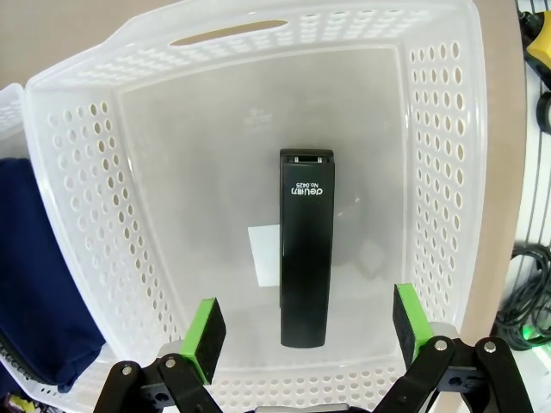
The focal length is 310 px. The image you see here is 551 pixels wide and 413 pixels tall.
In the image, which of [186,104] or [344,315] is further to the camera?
[344,315]

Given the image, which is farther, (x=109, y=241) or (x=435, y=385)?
(x=109, y=241)

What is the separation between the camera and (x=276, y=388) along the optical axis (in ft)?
0.825

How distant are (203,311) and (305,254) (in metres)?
0.065

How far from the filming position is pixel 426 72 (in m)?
0.141

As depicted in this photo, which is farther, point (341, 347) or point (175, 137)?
point (341, 347)

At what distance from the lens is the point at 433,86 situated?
0.138m

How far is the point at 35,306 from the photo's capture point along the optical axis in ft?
0.650

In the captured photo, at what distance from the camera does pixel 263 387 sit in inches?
10.00

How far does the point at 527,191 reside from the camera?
0.326m

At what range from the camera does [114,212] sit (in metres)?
0.184

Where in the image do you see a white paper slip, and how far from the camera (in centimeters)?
[263, 254], 22.1 centimeters

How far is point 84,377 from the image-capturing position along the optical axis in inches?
10.50

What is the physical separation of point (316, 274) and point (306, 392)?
0.469 feet

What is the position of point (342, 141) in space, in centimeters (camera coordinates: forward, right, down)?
(18.8, 4.1, -4.3)

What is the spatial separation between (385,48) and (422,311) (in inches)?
5.85

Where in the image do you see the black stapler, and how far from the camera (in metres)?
[306, 244], 0.167 metres

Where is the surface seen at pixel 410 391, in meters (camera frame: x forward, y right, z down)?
(0.070, 0.037, 0.049)

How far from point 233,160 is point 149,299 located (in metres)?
0.119
